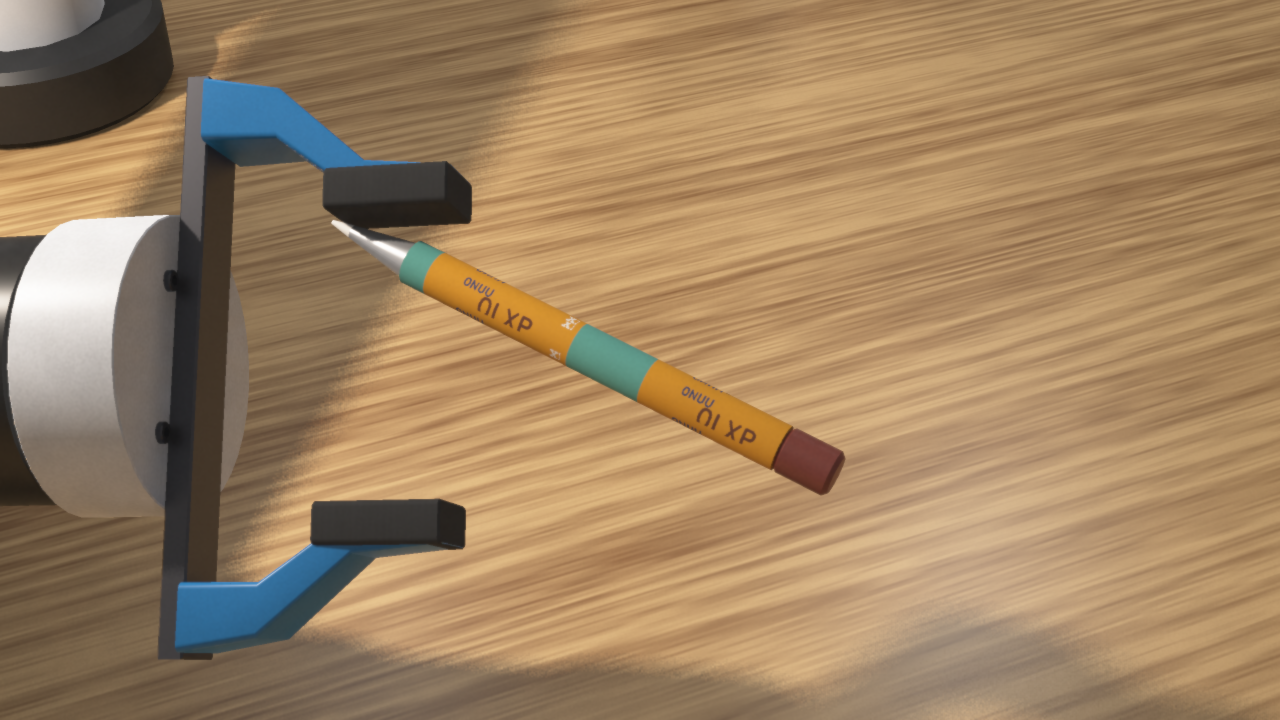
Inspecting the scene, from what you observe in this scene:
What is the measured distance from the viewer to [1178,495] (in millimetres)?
523

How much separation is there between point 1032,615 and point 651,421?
0.468ft

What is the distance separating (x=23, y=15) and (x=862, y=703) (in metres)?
0.47

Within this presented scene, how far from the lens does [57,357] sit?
346 millimetres

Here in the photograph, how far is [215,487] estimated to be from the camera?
1.231 ft

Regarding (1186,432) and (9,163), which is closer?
(1186,432)

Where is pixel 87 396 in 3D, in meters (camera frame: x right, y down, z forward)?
(-0.115, 0.008, 0.345)

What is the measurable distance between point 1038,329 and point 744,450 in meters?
0.28

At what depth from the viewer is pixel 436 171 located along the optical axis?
0.36 meters

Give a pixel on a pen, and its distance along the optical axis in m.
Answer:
(607, 360), 0.353 m

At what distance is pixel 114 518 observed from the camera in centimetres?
52.0

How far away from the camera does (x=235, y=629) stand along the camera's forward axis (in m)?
0.35

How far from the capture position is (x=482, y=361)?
0.58m

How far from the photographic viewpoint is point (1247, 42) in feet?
2.54

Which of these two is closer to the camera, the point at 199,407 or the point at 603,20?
the point at 199,407

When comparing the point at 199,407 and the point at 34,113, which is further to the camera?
the point at 34,113

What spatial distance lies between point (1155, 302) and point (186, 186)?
1.219ft

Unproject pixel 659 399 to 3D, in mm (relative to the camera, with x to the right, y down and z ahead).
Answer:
(4, 8, 351)
